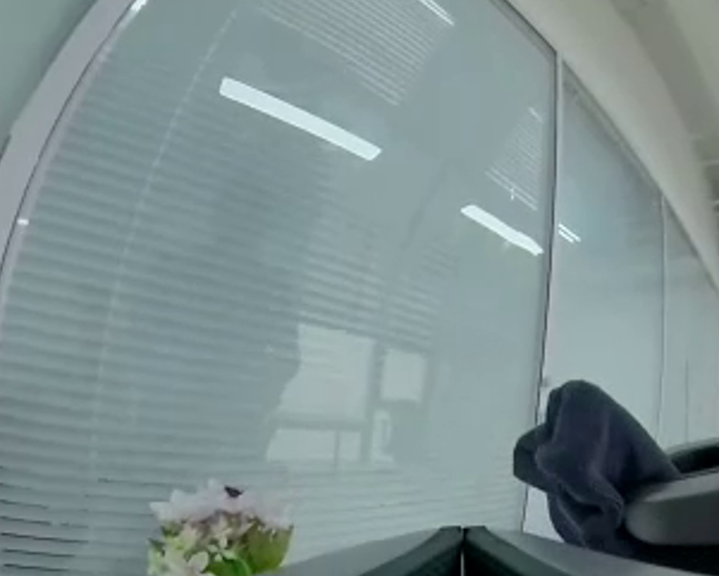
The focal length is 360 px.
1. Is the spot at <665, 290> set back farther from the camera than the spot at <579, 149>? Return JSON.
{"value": true}
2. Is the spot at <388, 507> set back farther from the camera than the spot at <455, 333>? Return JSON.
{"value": false}
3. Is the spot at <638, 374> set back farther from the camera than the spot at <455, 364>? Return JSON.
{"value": true}
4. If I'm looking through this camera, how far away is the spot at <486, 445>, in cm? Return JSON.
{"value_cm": 71.6}
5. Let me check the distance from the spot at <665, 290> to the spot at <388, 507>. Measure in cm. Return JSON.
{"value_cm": 170.3}
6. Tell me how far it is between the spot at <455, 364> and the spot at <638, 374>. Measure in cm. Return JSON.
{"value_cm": 101.5}
